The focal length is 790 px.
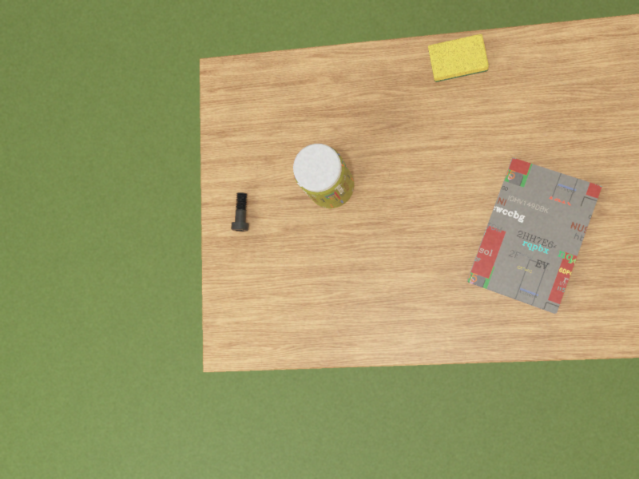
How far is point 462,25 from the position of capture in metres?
2.02

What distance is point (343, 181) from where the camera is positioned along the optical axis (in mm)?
1259

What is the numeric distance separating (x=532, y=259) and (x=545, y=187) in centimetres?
12.1

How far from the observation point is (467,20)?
2.02 meters

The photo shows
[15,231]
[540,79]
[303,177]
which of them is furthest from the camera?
[15,231]

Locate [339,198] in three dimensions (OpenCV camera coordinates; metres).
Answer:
(0.034, -0.068, 1.307)

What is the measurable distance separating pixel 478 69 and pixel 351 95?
221 mm

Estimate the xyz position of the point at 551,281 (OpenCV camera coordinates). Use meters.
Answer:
(0.369, 0.067, 1.263)

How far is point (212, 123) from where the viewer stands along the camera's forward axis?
4.678 feet

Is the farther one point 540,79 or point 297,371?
point 297,371

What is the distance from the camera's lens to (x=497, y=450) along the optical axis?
1858 millimetres

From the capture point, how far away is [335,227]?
1.36 metres

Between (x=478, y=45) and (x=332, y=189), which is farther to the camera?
(x=478, y=45)

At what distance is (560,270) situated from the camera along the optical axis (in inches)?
49.75

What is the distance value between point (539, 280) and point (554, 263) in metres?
0.04

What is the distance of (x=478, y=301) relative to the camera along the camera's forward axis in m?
1.30

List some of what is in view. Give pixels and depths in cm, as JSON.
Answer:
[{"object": "jar", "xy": [323, 176], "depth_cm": 122.6}, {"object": "sponge", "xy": [458, 57], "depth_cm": 134.0}, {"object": "bolt", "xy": [240, 214], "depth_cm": 136.6}, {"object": "book", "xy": [534, 235], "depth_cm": 127.8}]

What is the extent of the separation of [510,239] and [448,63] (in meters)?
0.32
